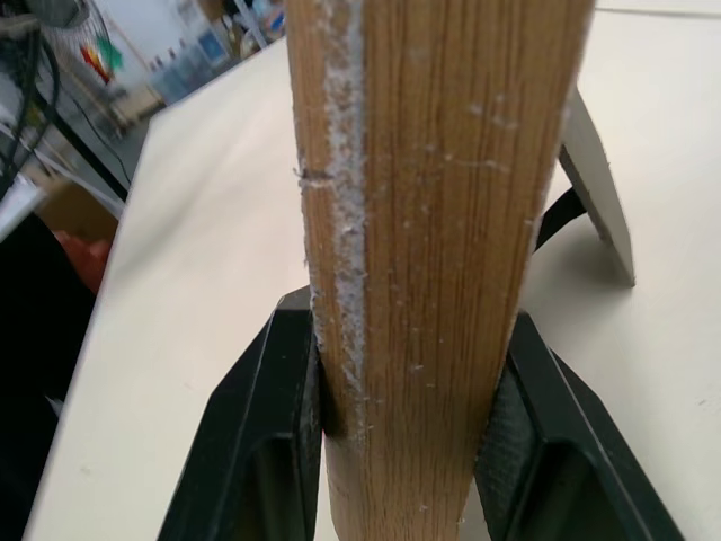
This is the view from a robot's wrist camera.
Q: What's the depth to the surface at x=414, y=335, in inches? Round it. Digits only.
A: 2
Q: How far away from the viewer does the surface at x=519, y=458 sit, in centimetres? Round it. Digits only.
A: 6
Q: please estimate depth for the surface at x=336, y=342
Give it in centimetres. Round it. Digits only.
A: 6
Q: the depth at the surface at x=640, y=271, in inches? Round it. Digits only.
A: 6
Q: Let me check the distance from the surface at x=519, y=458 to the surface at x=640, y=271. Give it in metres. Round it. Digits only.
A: 0.12
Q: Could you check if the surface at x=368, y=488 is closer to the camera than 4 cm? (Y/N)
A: N
